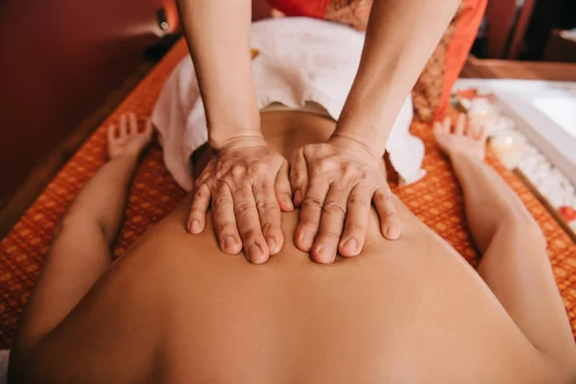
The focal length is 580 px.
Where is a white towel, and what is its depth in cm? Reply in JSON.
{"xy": [284, 83], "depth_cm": 98.7}
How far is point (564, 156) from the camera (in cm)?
119.0
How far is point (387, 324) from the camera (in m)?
0.58
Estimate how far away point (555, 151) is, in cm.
121.5
